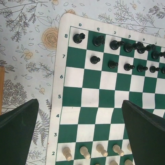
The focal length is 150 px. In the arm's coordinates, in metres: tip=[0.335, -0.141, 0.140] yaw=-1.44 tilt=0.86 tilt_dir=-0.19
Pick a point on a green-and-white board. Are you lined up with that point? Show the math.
Green-and-white board: at (91, 96)
Going straight down, the gripper lands at: (57, 89)
Gap right in the picture ≈ 0.069 m
Gap up in the picture ≈ -0.015 m
Picture right, in the arm's axes = (cos(yaw), sin(yaw)) = (cos(-1.44), sin(-1.44)) = (0.130, -0.991)
Picture up, in the arm's axes = (-sin(yaw), cos(yaw)) = (0.991, 0.130)
Move = gap right * picture right + gap up * picture up = 0.069 * (0.130, -0.991) + (-0.015) * (0.991, 0.130) = (-0.006, -0.070) m
Goal = tip + move = (0.335, -0.141) + (-0.006, -0.070) = (0.329, -0.211) m
Length of the move = sqrt((-0.006)^2 + (-0.070)^2) = 0.070 m
Lined up (within 0.02 m)? 0.070 >= 0.02, so no
